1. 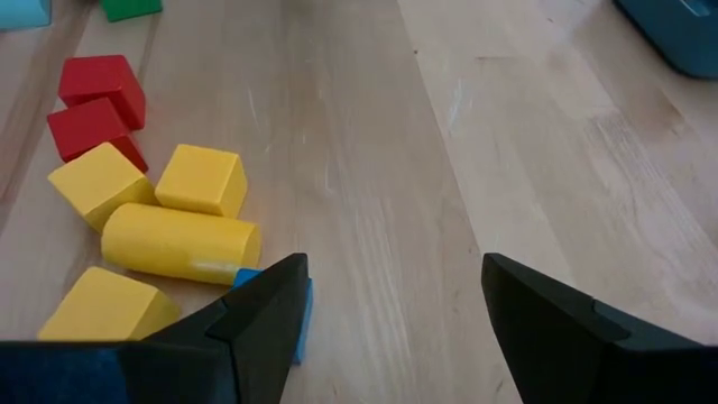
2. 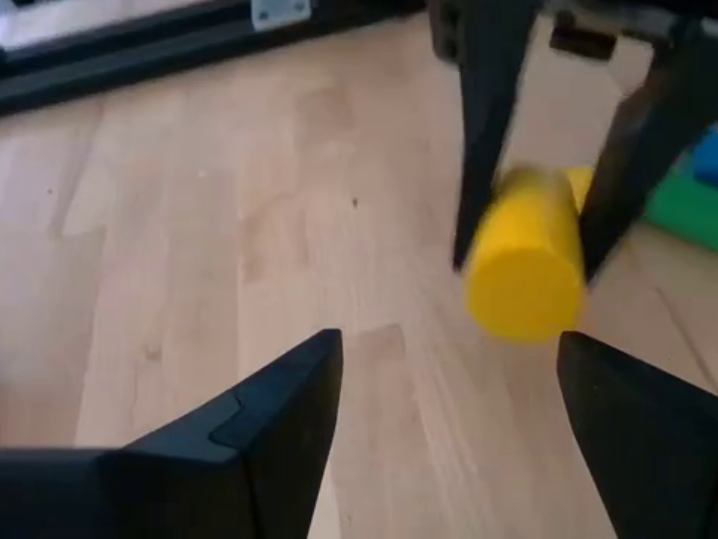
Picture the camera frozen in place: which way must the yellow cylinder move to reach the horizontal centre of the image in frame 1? right
